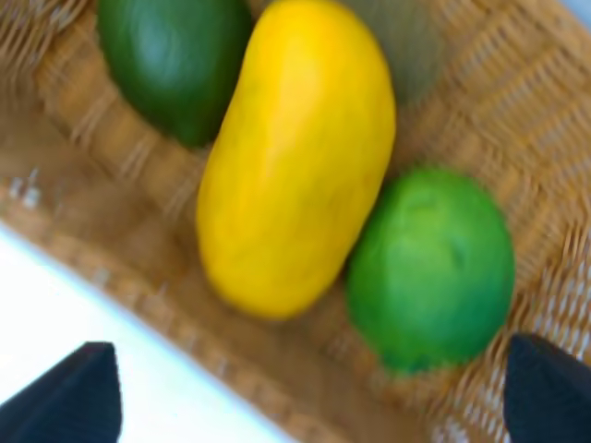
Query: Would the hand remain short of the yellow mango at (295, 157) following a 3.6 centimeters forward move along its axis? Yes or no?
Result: yes
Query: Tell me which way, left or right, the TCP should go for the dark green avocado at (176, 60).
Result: left
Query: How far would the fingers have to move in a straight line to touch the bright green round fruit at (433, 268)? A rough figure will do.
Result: 10 centimeters
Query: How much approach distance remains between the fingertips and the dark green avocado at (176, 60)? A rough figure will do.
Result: 10 centimeters
